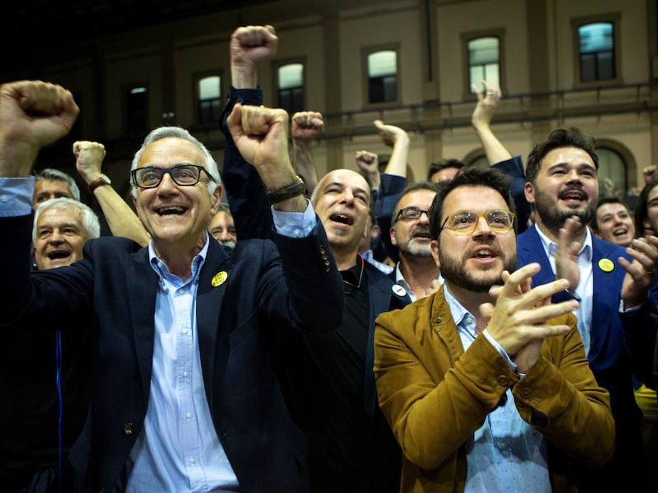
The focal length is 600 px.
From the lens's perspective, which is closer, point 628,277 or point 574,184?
point 628,277

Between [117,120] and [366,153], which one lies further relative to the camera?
[117,120]

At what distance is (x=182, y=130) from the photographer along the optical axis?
2.17m

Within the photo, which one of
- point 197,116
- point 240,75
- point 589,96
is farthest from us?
point 197,116

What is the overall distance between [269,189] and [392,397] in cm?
77

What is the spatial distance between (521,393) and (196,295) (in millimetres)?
1044

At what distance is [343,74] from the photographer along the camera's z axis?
16.8m

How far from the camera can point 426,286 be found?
3.22 m

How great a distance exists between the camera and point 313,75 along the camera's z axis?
17049 millimetres

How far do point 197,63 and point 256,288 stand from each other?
698 inches

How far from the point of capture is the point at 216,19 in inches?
700

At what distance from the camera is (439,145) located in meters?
15.8

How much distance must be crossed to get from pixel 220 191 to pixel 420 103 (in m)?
14.6

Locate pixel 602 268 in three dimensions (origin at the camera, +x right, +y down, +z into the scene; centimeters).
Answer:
(133, 11, 288)

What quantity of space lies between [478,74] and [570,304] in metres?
15.4

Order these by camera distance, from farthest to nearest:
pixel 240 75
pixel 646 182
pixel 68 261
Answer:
1. pixel 646 182
2. pixel 68 261
3. pixel 240 75

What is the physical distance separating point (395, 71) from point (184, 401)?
51.5ft

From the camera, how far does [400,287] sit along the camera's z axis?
109 inches

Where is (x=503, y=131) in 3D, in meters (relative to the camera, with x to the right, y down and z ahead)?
(4.53, -2.99, 15.50)

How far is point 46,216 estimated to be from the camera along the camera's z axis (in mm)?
2821

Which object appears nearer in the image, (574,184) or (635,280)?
(635,280)

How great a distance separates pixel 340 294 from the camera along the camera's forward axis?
176 centimetres

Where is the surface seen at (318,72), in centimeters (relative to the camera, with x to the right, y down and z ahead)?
(-29, -496, 1699)
